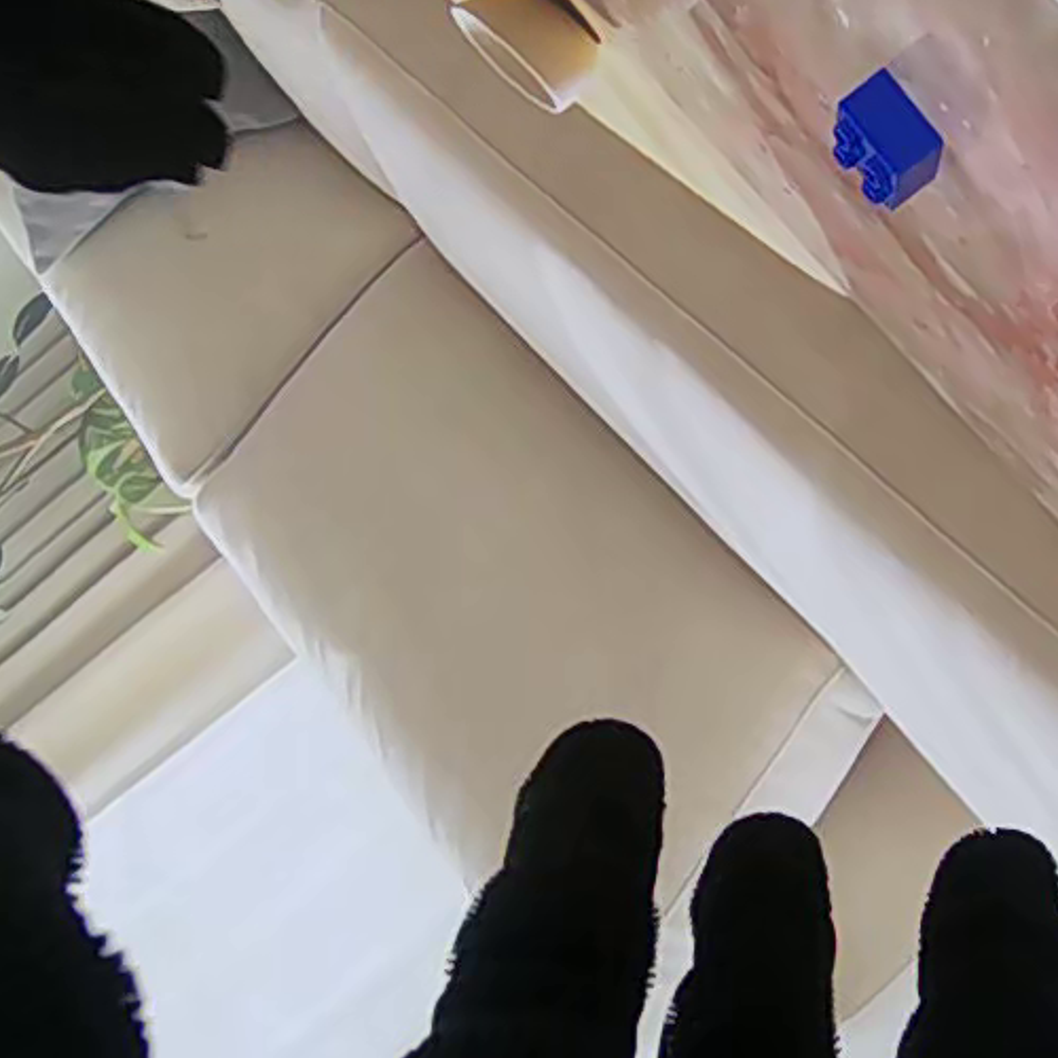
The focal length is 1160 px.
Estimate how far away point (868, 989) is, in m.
0.53
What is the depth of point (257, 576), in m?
0.65
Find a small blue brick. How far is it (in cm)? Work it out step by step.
Position in the image: (885, 134)
Endpoints: (846, 96), (919, 187)
Apparent span = √((919 − 846)² + (187 − 96)²) = 117 px
Physical span ≈ 3.7 cm
Depth = focal length × physical span / apparent span = 1160 × 3.7 / 117 = 36.7 cm
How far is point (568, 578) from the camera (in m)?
0.62
